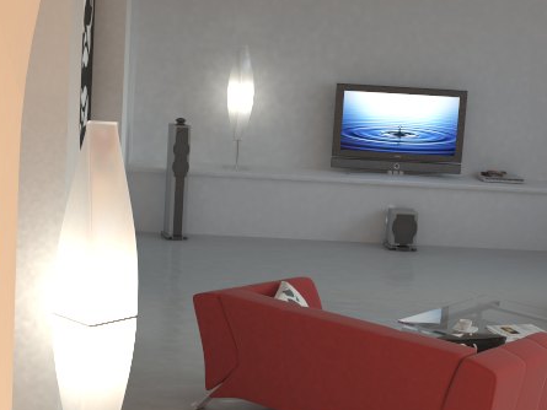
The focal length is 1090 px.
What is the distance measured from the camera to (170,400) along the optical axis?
6253 mm

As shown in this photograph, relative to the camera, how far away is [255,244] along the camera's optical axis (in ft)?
34.8

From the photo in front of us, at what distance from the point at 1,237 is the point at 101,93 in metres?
5.83

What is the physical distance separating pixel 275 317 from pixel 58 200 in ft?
5.47

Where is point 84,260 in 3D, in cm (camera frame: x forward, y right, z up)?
(395, -68, -20)

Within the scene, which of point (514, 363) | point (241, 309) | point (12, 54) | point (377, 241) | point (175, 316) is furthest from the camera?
point (377, 241)

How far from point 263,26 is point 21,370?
24.1 feet

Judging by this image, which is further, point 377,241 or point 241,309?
point 377,241

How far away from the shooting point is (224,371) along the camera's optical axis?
5.91 m

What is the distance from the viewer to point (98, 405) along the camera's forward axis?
4.09 metres

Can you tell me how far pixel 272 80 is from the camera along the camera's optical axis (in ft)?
37.1

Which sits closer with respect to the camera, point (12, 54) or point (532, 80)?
point (12, 54)

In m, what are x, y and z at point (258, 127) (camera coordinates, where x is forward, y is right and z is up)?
(11.38, -0.15, 0.82)

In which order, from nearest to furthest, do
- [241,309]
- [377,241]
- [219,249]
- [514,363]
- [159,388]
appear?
[514,363], [241,309], [159,388], [219,249], [377,241]

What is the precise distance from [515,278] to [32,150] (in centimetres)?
651

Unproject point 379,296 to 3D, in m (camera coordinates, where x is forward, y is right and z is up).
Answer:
(8.90, 0.86, -0.74)

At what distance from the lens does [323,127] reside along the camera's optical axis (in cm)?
1143

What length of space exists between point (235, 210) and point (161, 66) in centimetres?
170

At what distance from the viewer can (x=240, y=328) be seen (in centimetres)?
574

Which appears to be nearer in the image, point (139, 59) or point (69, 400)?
point (69, 400)

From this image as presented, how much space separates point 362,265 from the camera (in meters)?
9.98

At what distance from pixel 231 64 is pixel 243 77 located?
425 millimetres

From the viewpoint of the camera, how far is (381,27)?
37.0ft
